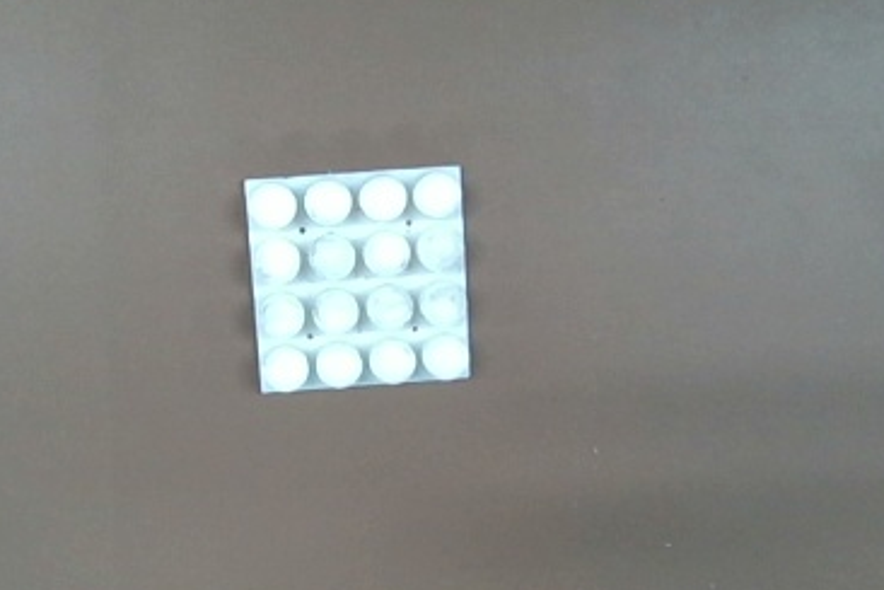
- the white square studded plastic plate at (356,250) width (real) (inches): 5
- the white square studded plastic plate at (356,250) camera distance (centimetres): 55
